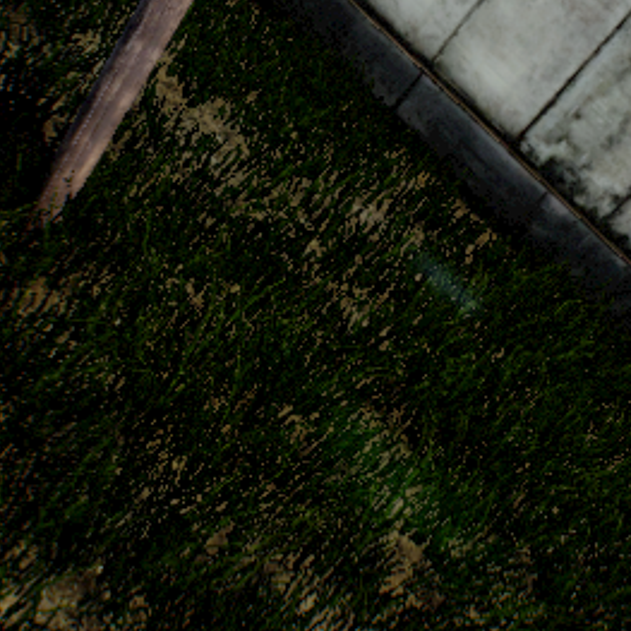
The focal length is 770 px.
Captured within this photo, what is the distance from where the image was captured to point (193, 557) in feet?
12.8

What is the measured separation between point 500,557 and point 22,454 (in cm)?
277

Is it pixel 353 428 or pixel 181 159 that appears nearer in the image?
pixel 353 428

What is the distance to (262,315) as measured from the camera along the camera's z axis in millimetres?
5237

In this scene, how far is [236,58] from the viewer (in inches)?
277

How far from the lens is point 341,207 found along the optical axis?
6666mm

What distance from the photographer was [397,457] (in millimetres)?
5391

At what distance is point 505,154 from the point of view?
7656 mm

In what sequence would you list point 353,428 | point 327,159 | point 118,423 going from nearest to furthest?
point 118,423, point 353,428, point 327,159

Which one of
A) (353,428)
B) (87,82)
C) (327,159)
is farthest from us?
(327,159)

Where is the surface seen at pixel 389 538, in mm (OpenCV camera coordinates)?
(491, 1294, 4964)

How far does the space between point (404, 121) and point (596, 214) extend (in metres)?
2.30

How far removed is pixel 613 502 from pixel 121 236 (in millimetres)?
4199

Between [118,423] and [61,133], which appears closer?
[118,423]

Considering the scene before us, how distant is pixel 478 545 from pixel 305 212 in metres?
2.88

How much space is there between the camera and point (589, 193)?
291 inches

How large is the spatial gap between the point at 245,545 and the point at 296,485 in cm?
39

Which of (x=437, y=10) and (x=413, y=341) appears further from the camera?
(x=437, y=10)

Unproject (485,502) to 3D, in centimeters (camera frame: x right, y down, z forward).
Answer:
(112, 117, 513)

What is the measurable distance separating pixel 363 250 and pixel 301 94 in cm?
201

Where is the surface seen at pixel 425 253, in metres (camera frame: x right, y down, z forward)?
(0.95, -0.55, 6.53)

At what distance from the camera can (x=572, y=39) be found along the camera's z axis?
6.84 meters

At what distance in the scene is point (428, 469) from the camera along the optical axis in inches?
208
